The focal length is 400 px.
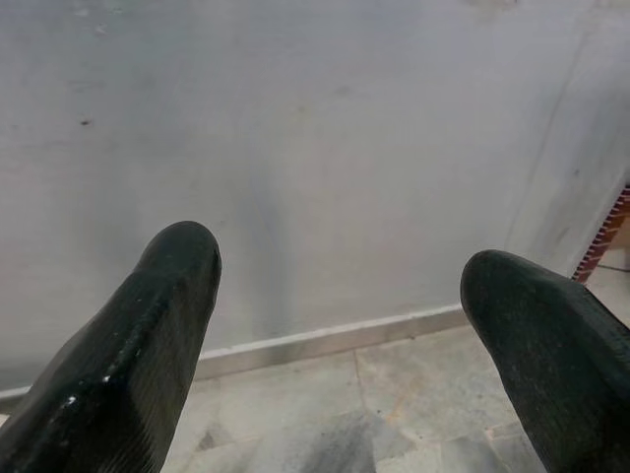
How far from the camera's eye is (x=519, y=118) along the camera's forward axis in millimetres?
824

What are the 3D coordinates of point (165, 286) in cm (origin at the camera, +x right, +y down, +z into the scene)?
(-2.7, 0.8, 7.1)

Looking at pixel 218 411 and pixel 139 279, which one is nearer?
pixel 139 279

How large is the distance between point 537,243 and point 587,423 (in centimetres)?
114.4

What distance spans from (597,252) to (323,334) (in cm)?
80.0

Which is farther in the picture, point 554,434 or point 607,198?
point 607,198

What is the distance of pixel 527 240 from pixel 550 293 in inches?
43.13

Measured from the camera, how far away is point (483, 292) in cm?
9.6

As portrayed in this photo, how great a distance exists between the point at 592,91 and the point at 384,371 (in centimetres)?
79.3

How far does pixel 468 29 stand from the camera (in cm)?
68.0

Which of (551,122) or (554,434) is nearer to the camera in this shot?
(554,434)

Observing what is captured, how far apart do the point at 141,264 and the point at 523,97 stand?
0.892m

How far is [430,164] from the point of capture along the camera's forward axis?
0.825m

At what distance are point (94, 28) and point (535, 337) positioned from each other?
646 millimetres

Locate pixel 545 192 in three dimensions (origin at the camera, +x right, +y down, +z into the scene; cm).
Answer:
(54.1, -11.0, 95.9)

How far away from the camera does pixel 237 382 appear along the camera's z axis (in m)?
0.990

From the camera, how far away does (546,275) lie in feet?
0.268

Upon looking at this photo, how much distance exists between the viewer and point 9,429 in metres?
0.053

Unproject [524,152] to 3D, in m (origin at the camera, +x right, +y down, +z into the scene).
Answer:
(0.445, -0.189, 0.872)

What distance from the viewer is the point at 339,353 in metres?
1.074

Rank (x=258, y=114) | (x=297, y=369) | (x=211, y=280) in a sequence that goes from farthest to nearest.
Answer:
(x=297, y=369) → (x=258, y=114) → (x=211, y=280)

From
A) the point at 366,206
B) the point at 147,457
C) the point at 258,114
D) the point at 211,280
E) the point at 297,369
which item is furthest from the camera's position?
the point at 297,369

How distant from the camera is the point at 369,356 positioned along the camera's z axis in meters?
1.074
